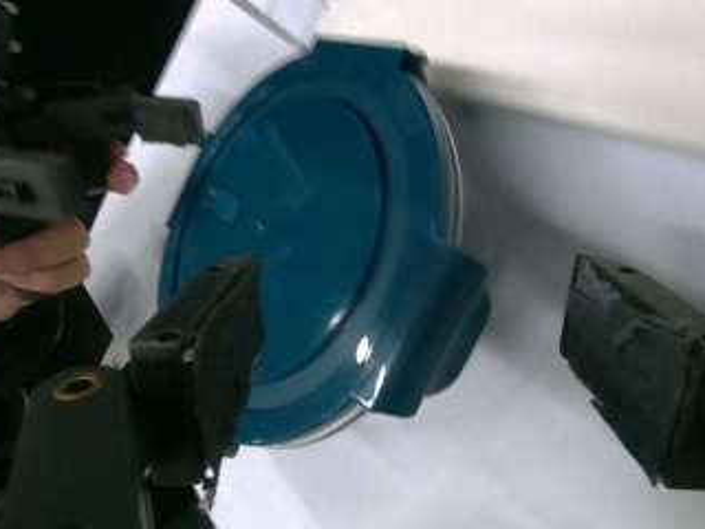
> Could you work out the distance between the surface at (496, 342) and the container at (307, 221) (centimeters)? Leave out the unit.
8.5
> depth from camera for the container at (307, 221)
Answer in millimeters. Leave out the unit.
161
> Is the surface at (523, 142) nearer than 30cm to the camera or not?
Yes.
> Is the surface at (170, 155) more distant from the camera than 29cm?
Yes.
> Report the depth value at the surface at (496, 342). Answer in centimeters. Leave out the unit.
18.0
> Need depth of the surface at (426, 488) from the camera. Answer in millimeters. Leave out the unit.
185
